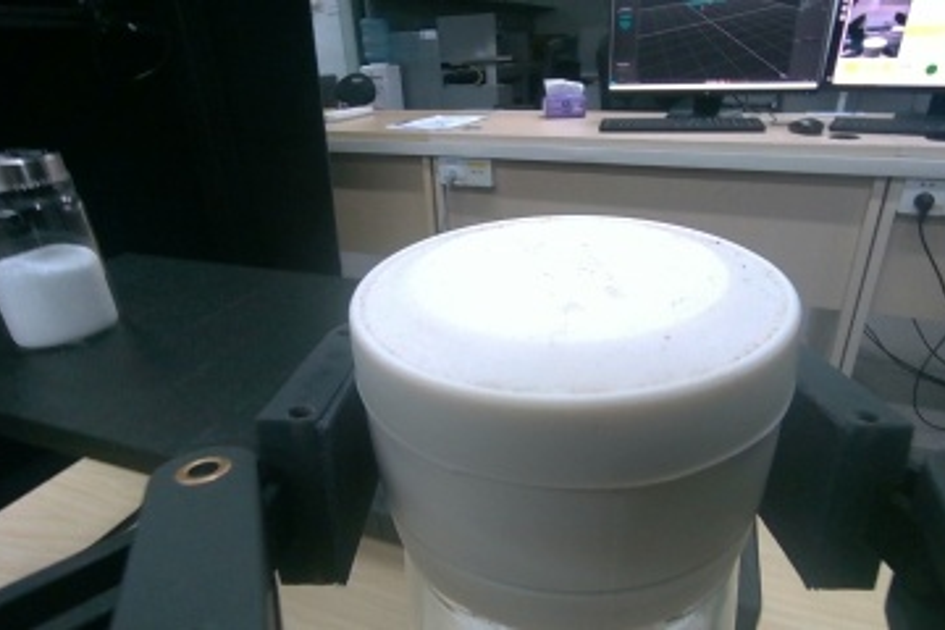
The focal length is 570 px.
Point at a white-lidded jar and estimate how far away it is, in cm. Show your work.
Position in the image: (576, 342)
Edges: (371, 422), (778, 422)
Apparent size = 778 - 371 = 407 px
Actual size ≈ 4.6 cm
Distance = focal length * actual size / apparent size = 570 * 4.6 / 407 = 6.4 cm
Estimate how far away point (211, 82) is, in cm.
136.5
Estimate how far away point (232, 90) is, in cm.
141.2
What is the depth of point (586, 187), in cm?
144.0
